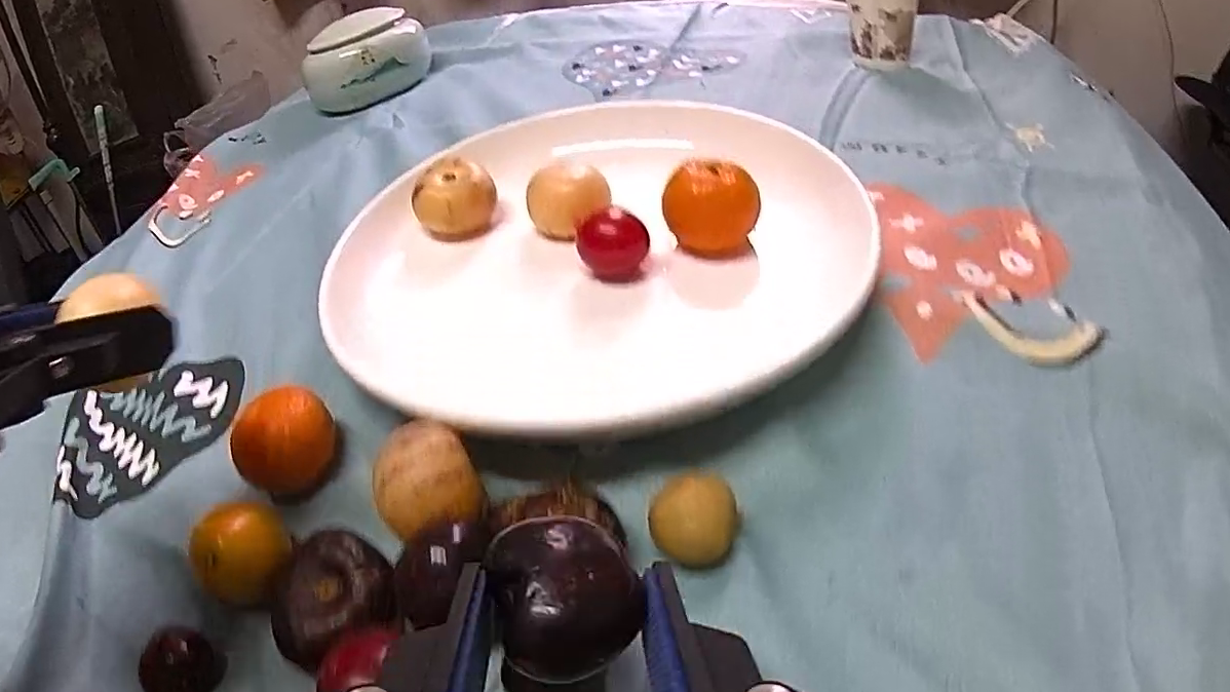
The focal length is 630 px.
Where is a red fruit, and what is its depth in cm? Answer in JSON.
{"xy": [610, 241], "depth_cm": 26.7}
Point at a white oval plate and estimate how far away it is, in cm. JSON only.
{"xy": [496, 334], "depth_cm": 27.2}
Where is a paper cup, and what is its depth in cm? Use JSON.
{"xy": [884, 5], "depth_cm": 39.1}
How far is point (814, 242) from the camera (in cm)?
26.5
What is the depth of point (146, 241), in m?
0.416
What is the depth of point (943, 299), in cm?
24.4
